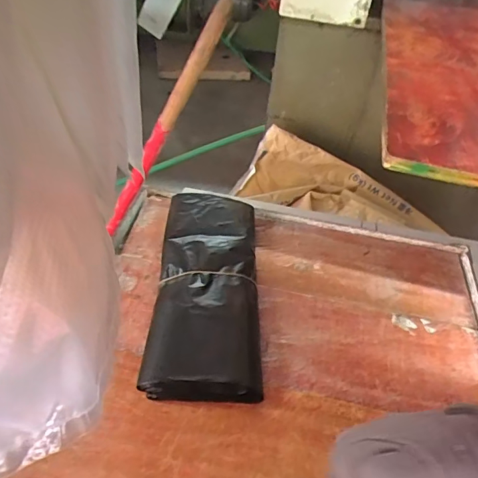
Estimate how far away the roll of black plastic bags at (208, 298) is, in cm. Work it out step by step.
Opposite edges: (205, 193), (198, 401)
Real size: about 25.5 cm
Size in pixels = sqrt((205 - 198)^2 + (401 - 193)^2) = 208 px
Focal length: about 440 px
Depth = focal length * real size / size in pixels = 440 * 25.5 / 208 = 53.9 cm
